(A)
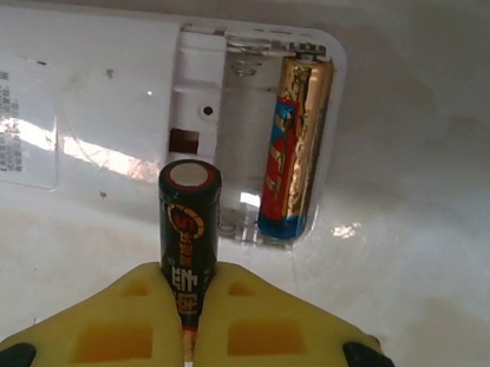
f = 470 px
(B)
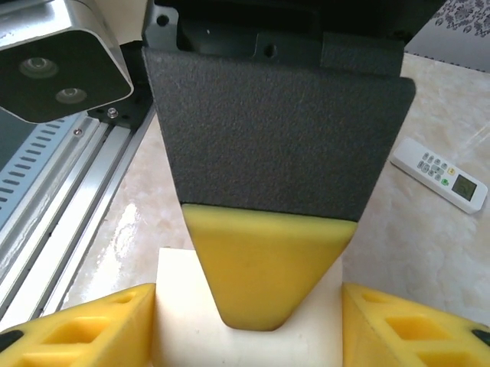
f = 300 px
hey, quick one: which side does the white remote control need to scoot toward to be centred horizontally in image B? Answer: left
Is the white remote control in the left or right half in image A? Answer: left
